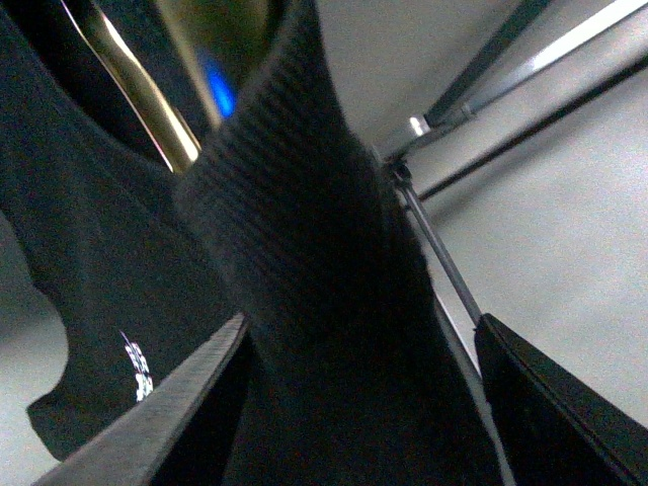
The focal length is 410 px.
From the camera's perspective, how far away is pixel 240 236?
6.6 cm

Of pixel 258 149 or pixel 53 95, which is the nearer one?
pixel 258 149

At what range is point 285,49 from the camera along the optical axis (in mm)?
68

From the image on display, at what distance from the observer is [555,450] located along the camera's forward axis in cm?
7.0

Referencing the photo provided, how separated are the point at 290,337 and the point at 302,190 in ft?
0.085

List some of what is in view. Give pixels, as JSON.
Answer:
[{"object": "gold hook hanger", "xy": [143, 96]}]

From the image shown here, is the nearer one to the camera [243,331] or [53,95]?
[243,331]

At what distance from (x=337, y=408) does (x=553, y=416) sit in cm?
3.8

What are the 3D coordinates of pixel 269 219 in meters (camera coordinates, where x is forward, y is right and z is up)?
(0.064, -0.008, 0.005)

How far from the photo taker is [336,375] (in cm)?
7.3

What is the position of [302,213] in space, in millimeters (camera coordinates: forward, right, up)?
(65, -3, 6)

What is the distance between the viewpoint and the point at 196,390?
0.222 ft

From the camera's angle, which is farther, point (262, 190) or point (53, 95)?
point (53, 95)

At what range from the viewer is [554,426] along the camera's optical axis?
0.230ft

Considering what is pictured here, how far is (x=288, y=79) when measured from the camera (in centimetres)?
6.7

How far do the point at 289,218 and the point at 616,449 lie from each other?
6.1 cm

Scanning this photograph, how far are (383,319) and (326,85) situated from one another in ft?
0.139

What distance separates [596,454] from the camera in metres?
0.061
